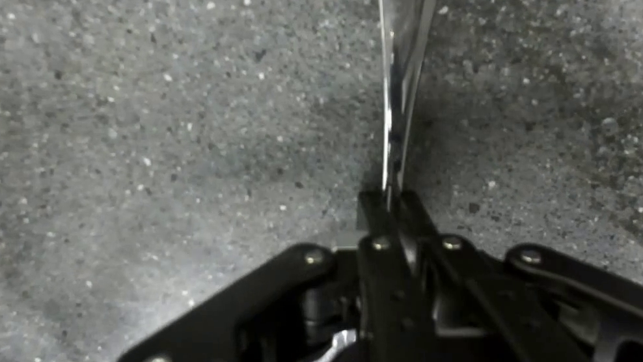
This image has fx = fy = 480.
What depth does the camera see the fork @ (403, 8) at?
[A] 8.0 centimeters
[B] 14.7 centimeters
B
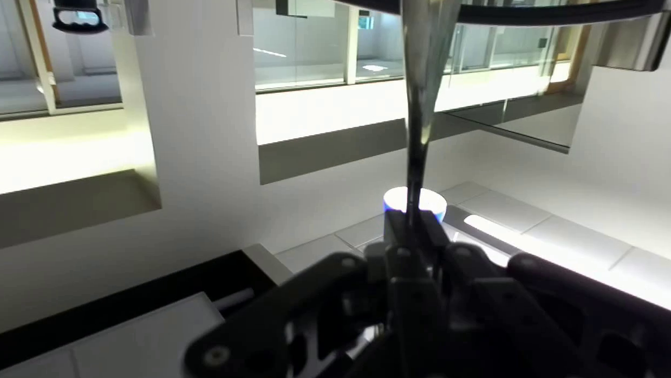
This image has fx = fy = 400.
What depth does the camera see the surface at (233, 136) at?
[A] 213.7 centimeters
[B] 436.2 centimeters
A
